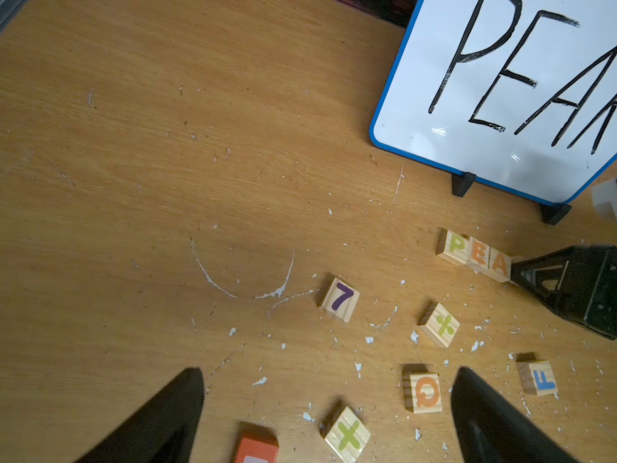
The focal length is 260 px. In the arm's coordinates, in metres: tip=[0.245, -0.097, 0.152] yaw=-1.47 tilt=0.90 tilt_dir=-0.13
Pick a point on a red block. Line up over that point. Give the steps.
Red block: pixel (256, 446)
Spot straight below the gripper: (270, 360)
Gap right in the image ≈ -0.009 m
Gap up in the image ≈ -0.054 m
Image right, in the arm's axes = (cos(yaw), sin(yaw)) = (cos(-1.47), sin(-1.47)) = (0.101, -0.995)
Image up, in the arm's axes = (-sin(yaw), cos(yaw)) = (0.995, 0.101)
Move = gap right · image right + gap up · image up = -0.009 · (0.101, -0.995) + (-0.054) · (0.995, 0.101) = (-0.055, 0.004) m
Target = tip + move = (0.245, -0.097) + (-0.055, 0.004) = (0.190, -0.093) m
Length of the move = √((-0.055)² + 0.004²) = 0.055 m
Lined up to begin with (within 0.02 m)? 0.055 ≥ 0.02, so no
